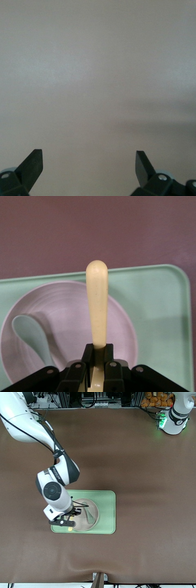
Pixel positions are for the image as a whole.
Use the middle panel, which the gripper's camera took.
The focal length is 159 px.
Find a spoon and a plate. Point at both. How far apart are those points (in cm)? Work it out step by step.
Spoon: at (31, 334), depth ≈ 22.8 cm
Plate: at (117, 318), depth ≈ 23.9 cm
Gap in the image plane ≈ 12.8 cm
Depth gap = 23.9 − 22.8 = 1.1 cm
Total distance = √(gap in the image plane² + depth gap²) = √(12.8² + 1.1²) = 12.8 cm
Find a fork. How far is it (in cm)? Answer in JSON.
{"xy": [96, 302], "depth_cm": 12.7}
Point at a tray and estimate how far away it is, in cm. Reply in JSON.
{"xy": [162, 318], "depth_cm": 23.8}
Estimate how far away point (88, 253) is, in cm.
23.5
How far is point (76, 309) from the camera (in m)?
0.239
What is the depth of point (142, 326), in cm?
24.0
